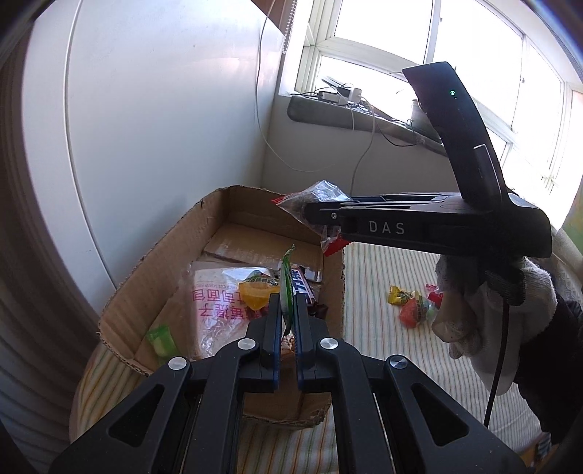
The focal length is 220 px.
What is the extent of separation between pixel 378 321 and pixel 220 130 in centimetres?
37.2

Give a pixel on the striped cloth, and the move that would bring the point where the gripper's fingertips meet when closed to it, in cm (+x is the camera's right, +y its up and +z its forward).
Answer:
[383,284], offset (13.2, -2.4, 15.4)

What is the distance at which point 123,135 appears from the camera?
142 millimetres

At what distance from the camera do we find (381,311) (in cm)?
24.8

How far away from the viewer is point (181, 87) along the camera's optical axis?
19.2 centimetres

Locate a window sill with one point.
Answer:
(346, 113)

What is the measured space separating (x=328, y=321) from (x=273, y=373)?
126 millimetres

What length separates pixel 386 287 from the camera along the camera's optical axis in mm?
281

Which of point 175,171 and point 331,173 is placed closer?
point 175,171

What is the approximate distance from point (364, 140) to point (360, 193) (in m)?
0.174

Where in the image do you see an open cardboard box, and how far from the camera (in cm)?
(218, 215), 30.2 cm

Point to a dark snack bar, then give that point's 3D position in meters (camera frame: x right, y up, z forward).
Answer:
[306, 284], at (0.019, -0.043, 0.224)

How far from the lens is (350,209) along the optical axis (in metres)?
0.115

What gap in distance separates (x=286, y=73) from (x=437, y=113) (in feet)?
2.245

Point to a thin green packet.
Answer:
[287,280]

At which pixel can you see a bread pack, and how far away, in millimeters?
(215, 295), 174 millimeters

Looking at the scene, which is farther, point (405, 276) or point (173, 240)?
point (405, 276)

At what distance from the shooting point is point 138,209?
0.644 ft

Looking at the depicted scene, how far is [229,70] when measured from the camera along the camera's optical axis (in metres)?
0.276

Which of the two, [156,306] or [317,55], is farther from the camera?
[317,55]

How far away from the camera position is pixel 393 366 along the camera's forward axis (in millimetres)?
61

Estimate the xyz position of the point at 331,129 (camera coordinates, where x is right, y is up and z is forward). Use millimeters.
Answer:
(130, 332, 595)

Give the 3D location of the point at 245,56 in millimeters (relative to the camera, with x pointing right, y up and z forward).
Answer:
(-77, 341, 303)
